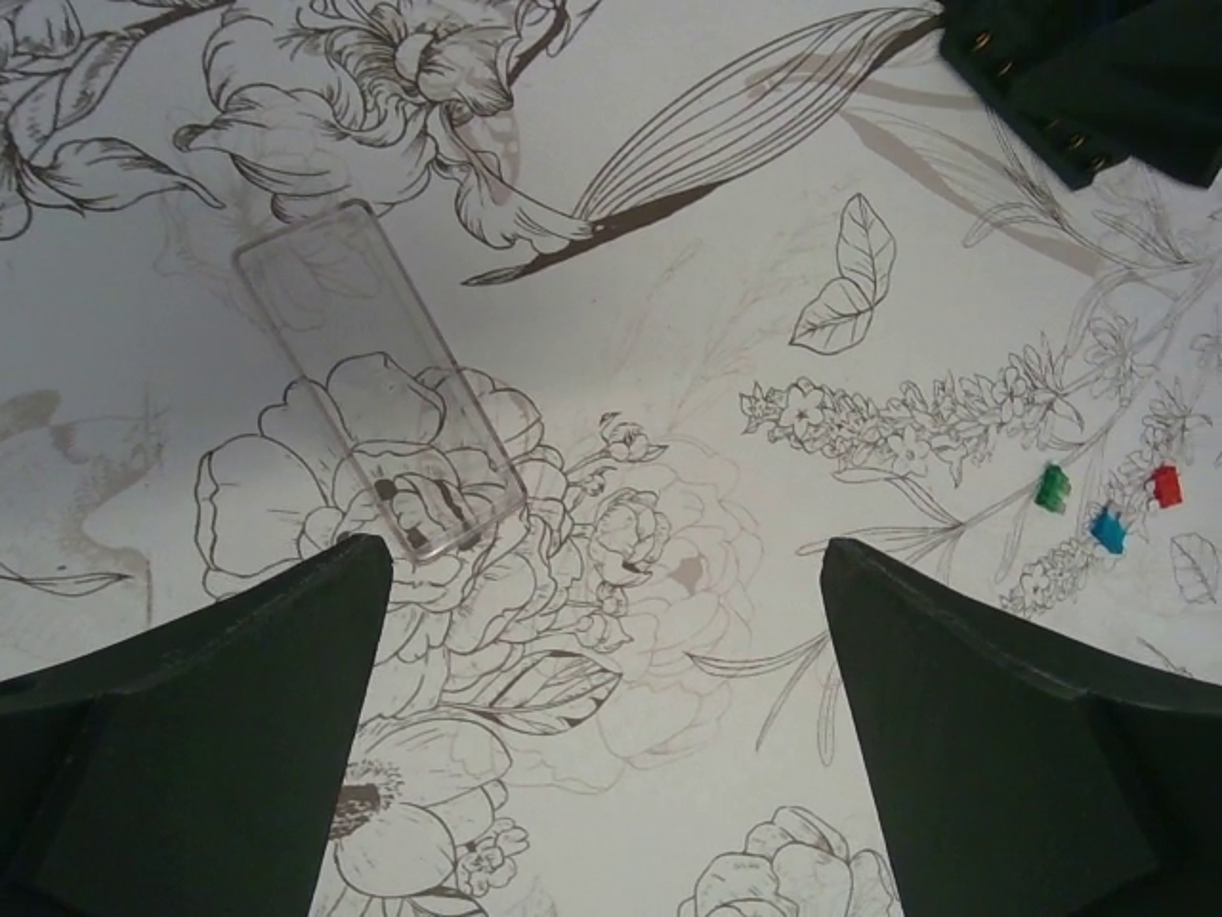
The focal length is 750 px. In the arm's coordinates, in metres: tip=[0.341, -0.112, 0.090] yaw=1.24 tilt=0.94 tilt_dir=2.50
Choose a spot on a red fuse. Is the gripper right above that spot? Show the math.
Red fuse: at (1169, 495)
Where the gripper would land: (482, 519)
Gap right in the image ≈ 0.333 m
Gap up in the image ≈ 0.001 m
Image right, in the arm's axes = (cos(yaw), sin(yaw)) = (cos(1.24), sin(1.24)) = (0.325, 0.946)
Image up, in the arm's axes = (-sin(yaw), cos(yaw)) = (-0.946, 0.325)
Move = gap right * image right + gap up * image up = 0.333 * (0.325, 0.946) + 0.001 * (-0.946, 0.325) = (0.107, 0.315) m
Goal = tip + move = (0.341, -0.112) + (0.107, 0.315) = (0.448, 0.203) m
Distance to move = sqrt(0.107^2 + 0.315^2) = 0.333 m
Lined up (within 0.02 m)? 0.333 >= 0.02, so no
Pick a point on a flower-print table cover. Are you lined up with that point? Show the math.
Flower-print table cover: at (766, 304)
Where the gripper would land: (482, 519)
Gap right in the image ≈ 0.103 m
Gap up in the image ≈ 0.073 m
Image right, in the arm's axes = (cos(yaw), sin(yaw)) = (cos(1.24), sin(1.24)) = (0.325, 0.946)
Image up, in the arm's axes = (-sin(yaw), cos(yaw)) = (-0.946, 0.325)
Move = gap right * image right + gap up * image up = 0.103 * (0.325, 0.946) + 0.073 * (-0.946, 0.325) = (-0.036, 0.121) m
Goal = tip + move = (0.341, -0.112) + (-0.036, 0.121) = (0.305, 0.009) m
Distance to move = sqrt((-0.036)^2 + 0.121^2) = 0.126 m
Lined up (within 0.02 m)? 0.126 >= 0.02, so no
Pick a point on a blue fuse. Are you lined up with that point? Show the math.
Blue fuse: at (1110, 533)
Where the gripper would land: (482, 519)
Gap right in the image ≈ 0.291 m
Gap up in the image ≈ -0.015 m
Image right, in the arm's axes = (cos(yaw), sin(yaw)) = (cos(1.24), sin(1.24)) = (0.325, 0.946)
Image up, in the arm's axes = (-sin(yaw), cos(yaw)) = (-0.946, 0.325)
Move = gap right * image right + gap up * image up = 0.291 * (0.325, 0.946) + (-0.015) * (-0.946, 0.325) = (0.109, 0.270) m
Goal = tip + move = (0.341, -0.112) + (0.109, 0.270) = (0.450, 0.158) m
Distance to move = sqrt(0.109^2 + 0.270^2) = 0.291 m
Lined up (within 0.02 m)? 0.291 >= 0.02, so no
